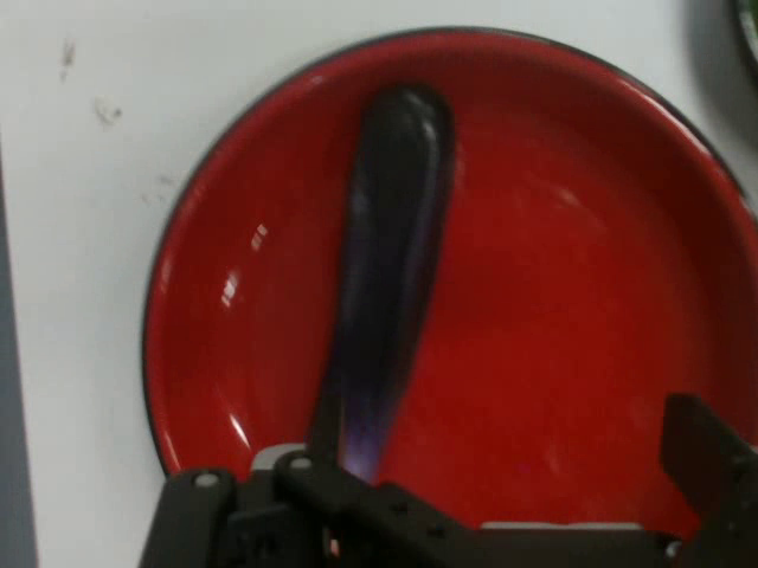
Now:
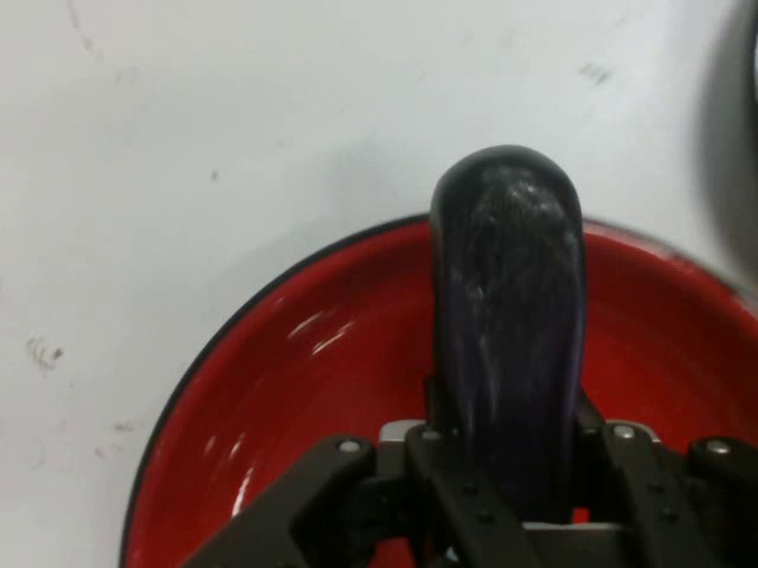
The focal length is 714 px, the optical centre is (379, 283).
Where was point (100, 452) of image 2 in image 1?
[144, 198]
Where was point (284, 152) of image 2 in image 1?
out of view
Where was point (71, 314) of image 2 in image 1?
[132, 80]
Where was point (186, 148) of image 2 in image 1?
out of view
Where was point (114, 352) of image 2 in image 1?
[164, 116]
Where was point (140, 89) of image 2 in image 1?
out of view
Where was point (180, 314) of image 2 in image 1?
[222, 90]
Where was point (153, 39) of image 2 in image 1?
out of view
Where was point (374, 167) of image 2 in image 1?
out of view
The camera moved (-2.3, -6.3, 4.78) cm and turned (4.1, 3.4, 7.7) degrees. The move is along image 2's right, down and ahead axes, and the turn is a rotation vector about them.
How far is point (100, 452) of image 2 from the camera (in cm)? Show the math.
Match in image 1: (144, 198)
Lens distortion: small
Without the rotation = (144, 198) rotated by (-4.1, -3.4, -7.7) degrees = (91, 284)
Shift in y = 284 - 452 = -168 px
Pixels from centre = 284 - 283 = 1 px
Depth = (focal length · move down - pixels from centre · move ahead) / shift = (714 · (-6.3) - 1 · 4.78) / (-168) = (-4498.2 - 4.78) / (-168) = -4502.98 / (-168) = 26.8 cm
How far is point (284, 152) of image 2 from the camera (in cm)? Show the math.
Match in image 1: out of view, so can't triangulate
Estimated depth ≈ 27.6 cm
